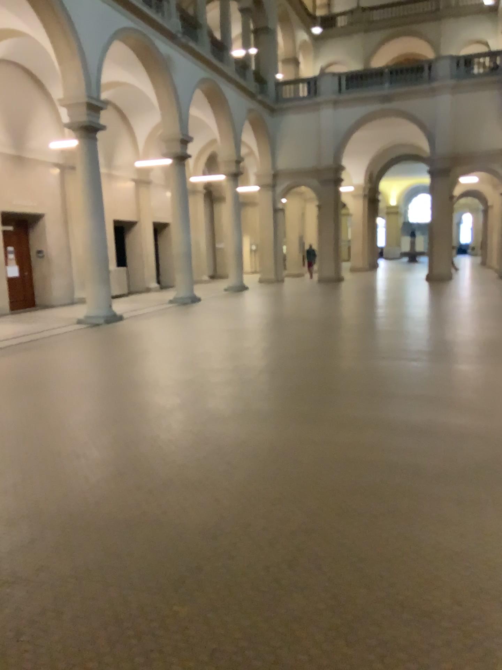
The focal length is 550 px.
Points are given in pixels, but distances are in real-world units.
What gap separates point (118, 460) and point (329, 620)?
2.20 meters

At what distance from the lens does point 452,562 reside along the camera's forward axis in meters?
2.65

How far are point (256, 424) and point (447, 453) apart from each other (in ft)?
5.12

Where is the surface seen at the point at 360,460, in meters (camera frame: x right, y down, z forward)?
(0.79, 0.95, 3.93)

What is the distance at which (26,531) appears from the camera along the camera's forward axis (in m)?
3.08

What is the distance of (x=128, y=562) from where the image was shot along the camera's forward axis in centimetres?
274

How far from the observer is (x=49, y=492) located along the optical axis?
3.56m

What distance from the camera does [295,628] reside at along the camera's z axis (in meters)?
2.25

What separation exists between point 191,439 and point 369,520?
1.76 metres

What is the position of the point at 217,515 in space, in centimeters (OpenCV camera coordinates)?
(-19, 108, 318)

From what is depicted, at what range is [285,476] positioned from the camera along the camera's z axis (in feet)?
12.1

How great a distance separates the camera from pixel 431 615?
7.52ft

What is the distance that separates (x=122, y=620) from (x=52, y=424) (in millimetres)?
2797

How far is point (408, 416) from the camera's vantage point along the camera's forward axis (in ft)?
15.8

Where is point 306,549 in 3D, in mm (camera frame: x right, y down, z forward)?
(284, 1126, 2803)

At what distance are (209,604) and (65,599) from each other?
649 mm

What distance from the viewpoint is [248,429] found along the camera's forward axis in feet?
15.1
